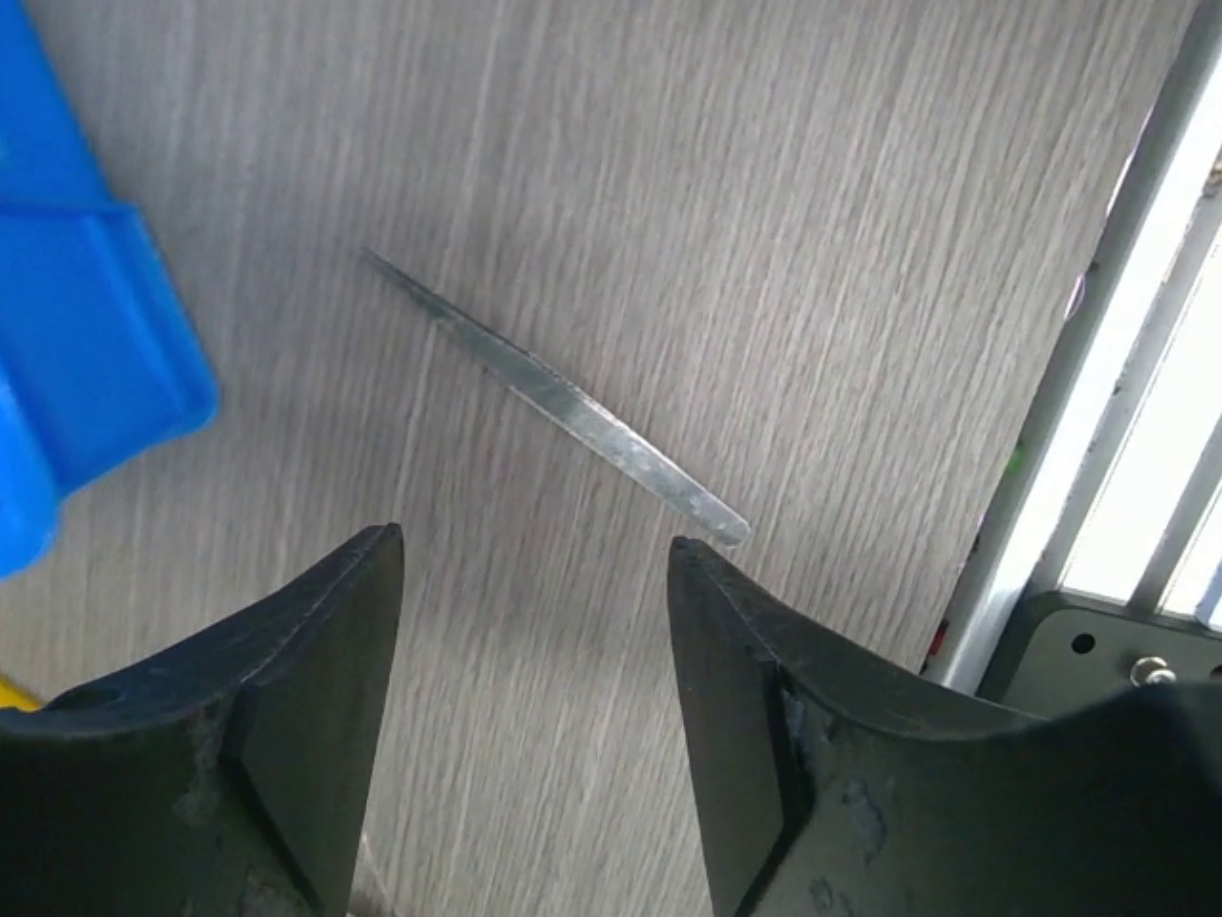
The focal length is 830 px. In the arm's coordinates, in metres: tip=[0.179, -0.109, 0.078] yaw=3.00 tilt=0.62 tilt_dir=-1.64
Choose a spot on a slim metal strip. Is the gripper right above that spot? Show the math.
Slim metal strip: at (558, 398)
Spot straight below the gripper: (548, 455)
Offset right in the image ≈ 0.003 m
Offset up in the image ≈ 0.016 m
Image right, in the arm's axes = (cos(yaw), sin(yaw)) = (cos(3.00), sin(3.00)) = (-0.990, 0.141)
Image up, in the arm's axes = (-sin(yaw), cos(yaw)) = (-0.141, -0.990)
Move = offset right × image right + offset up × image up = 0.003 × (-0.990, 0.141) + 0.016 × (-0.141, -0.990) = (-0.005, -0.015) m
Target = tip + move = (0.179, -0.109) + (-0.005, -0.015) = (0.174, -0.124) m
Length of the move = √((-0.005)² + (-0.015)²) = 0.016 m
Lined up (within 0.02 m)? 0.016 < 0.02, so yes
